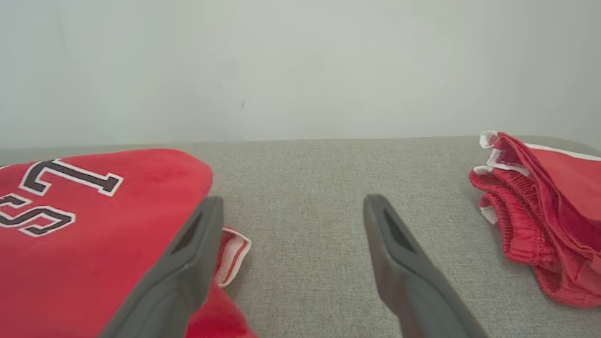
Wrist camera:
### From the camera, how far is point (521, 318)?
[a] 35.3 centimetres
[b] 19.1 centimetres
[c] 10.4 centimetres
b

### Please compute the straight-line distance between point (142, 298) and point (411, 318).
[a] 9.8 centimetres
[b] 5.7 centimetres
b

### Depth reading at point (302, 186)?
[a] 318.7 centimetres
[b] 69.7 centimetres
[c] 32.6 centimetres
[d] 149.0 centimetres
c

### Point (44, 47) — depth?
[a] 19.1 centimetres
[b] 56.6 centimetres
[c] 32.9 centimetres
b

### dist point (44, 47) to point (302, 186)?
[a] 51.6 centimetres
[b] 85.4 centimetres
a

